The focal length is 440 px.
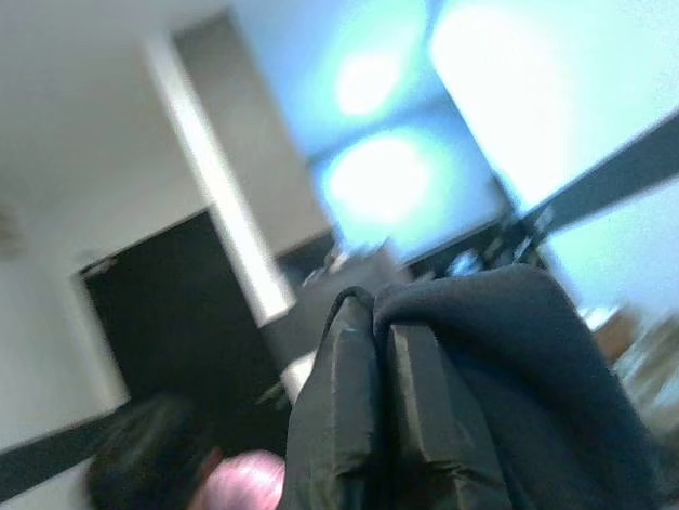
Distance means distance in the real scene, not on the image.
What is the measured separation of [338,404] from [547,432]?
0.158ft

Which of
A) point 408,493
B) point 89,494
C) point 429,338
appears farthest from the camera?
point 89,494

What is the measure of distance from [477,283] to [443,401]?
3.2 centimetres

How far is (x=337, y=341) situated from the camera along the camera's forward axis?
8.3 cm

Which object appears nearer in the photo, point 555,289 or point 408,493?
point 408,493

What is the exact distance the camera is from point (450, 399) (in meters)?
0.07

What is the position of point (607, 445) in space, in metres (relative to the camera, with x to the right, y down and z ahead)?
(0.052, 0.037, 0.087)

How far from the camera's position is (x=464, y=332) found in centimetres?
9.2

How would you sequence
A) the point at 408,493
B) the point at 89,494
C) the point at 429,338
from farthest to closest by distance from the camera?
1. the point at 89,494
2. the point at 429,338
3. the point at 408,493

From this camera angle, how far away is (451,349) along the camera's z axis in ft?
0.31

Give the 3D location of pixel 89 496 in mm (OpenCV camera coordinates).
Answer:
(-387, 373, 693)

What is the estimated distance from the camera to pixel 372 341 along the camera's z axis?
0.09 metres

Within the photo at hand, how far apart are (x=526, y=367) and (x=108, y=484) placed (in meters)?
0.78

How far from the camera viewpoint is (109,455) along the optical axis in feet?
2.36

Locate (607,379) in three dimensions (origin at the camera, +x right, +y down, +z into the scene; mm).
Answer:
(53, 25, 89)

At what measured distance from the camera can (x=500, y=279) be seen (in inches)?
3.66

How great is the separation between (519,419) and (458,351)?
0.056 feet

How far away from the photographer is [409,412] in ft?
0.22

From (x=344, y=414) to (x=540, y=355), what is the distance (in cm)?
4.7

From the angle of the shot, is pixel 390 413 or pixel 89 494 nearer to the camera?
pixel 390 413

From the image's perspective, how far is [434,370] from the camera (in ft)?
0.25

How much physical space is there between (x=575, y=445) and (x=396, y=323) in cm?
4.3
